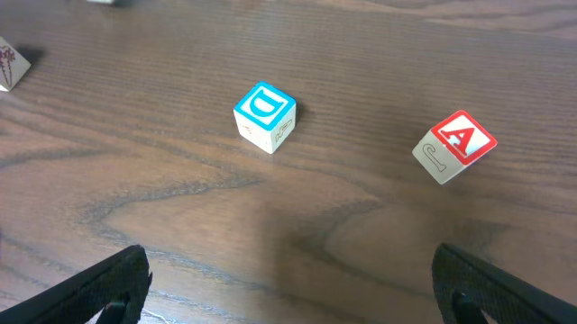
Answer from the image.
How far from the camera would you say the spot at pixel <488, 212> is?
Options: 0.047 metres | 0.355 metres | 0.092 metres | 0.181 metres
0.181 metres
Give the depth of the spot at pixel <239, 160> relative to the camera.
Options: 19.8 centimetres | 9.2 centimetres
19.8 centimetres
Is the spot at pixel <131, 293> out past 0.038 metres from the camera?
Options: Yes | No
Yes
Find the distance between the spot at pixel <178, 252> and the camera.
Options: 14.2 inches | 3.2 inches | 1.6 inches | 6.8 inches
6.8 inches
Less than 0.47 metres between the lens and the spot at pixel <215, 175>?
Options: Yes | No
Yes
